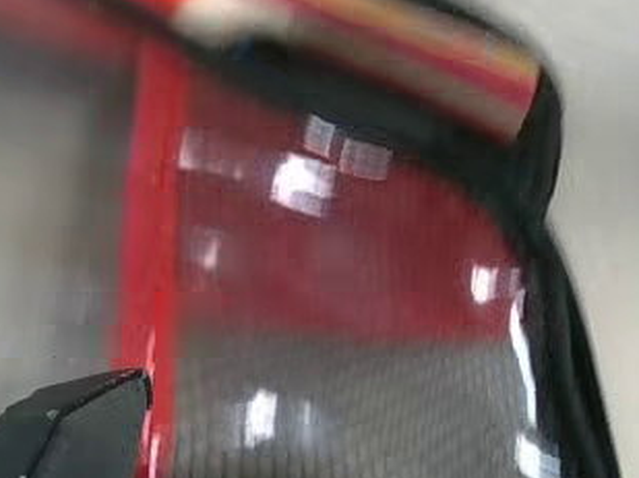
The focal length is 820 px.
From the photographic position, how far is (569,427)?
18.1 centimetres

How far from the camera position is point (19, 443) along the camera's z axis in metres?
0.072

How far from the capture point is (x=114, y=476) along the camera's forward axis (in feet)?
0.283

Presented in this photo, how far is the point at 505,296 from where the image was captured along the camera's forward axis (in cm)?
20.7
